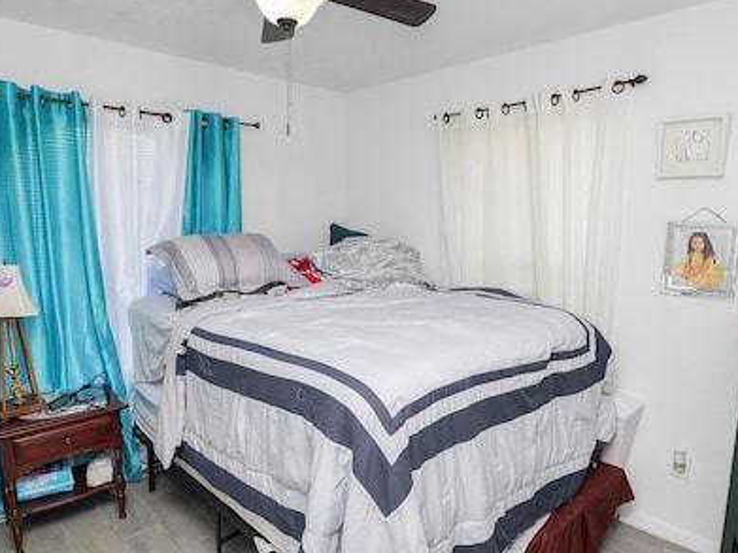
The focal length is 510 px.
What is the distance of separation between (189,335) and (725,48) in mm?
2578

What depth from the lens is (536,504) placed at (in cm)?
191

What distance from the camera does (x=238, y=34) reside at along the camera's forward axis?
2675 mm

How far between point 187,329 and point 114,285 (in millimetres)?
872

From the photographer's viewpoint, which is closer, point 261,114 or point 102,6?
point 102,6

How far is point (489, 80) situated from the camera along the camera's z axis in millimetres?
2988

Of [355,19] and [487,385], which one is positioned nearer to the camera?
[487,385]

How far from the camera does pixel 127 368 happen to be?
2.87 meters

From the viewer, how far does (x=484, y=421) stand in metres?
1.69

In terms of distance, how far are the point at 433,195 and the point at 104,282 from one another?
79.3 inches

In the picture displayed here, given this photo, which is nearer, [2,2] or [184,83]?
[2,2]

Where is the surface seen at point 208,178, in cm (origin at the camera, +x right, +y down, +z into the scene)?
(-98, -59, 314)

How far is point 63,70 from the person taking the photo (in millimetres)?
2635

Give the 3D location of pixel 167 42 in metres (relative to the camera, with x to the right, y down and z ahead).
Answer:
(-1.09, -1.26, 2.79)

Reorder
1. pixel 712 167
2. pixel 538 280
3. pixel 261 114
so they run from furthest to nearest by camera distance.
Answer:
pixel 261 114
pixel 538 280
pixel 712 167

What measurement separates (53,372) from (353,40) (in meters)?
2.32

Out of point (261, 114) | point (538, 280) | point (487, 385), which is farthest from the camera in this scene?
point (261, 114)

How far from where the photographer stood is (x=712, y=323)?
2294 millimetres

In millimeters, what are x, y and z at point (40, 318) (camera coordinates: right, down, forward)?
(-1660, 212, 2572)

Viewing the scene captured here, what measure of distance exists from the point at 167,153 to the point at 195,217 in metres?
0.39

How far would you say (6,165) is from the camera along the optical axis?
7.95 ft

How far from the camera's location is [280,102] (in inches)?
139

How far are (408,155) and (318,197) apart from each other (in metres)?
0.76
